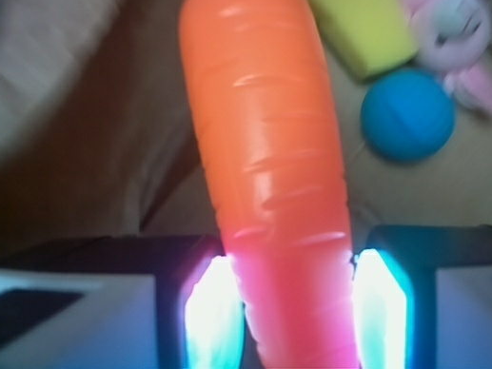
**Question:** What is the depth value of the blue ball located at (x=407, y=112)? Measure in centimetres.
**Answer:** 12.8 cm

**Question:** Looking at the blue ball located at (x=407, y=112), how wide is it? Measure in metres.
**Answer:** 0.039 m

